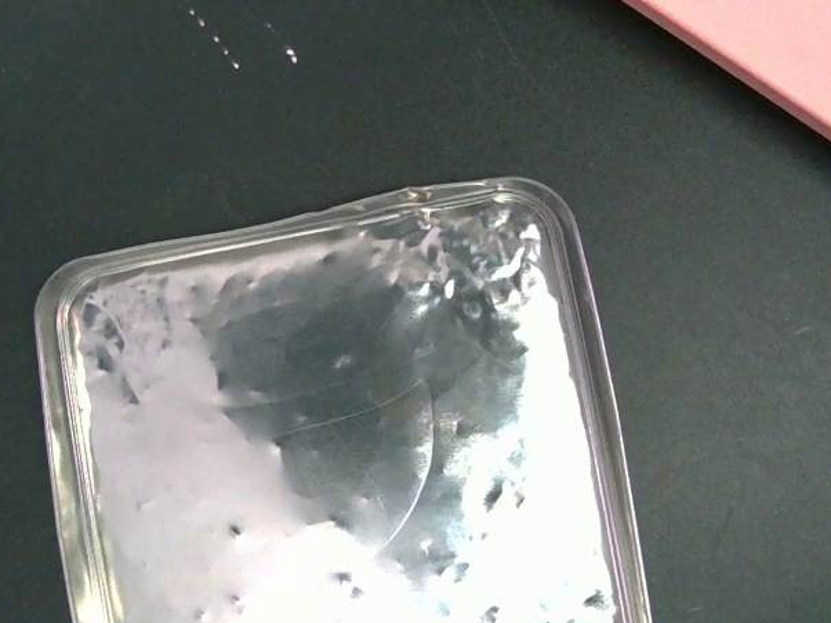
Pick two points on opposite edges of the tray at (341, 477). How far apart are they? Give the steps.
Physical size ≈ 19.5 cm
Edges: (53, 481), (614, 408)
Size in the image = sqrt((614 - 53)^2 + (481 - 408)^2) = 566 px
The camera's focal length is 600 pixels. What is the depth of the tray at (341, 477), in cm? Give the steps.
Distance = focal length * physical size / size in the image = 600 * 19.5 / 566 = 20.7 cm
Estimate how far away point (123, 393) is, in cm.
21.2
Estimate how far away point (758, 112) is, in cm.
19.7
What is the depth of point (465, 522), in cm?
19.9
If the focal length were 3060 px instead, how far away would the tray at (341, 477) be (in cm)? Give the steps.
Distance = focal length * physical size / size in the image = 3060 * 19.5 / 566 = 105.4 cm
